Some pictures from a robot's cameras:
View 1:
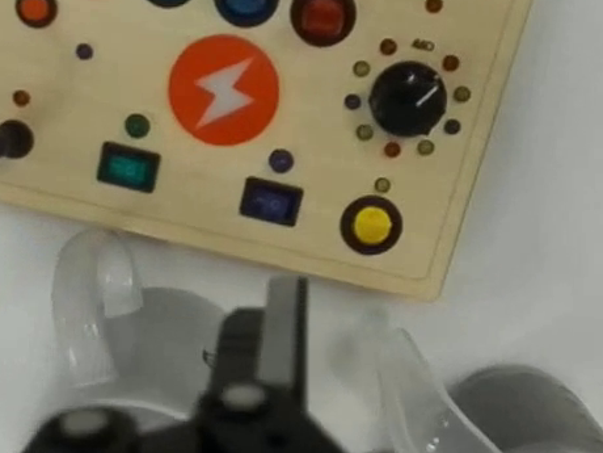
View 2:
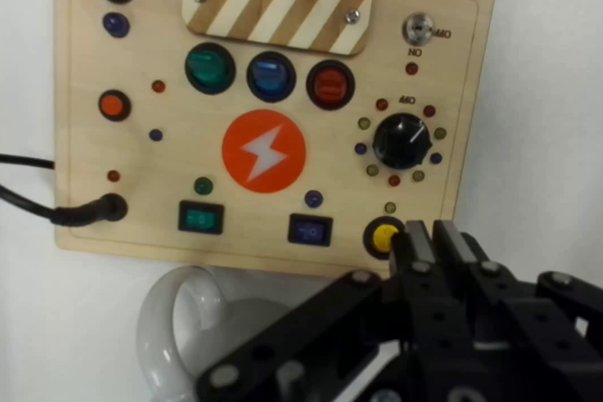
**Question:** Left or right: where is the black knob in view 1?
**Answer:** right

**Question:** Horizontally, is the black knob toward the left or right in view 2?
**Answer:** right

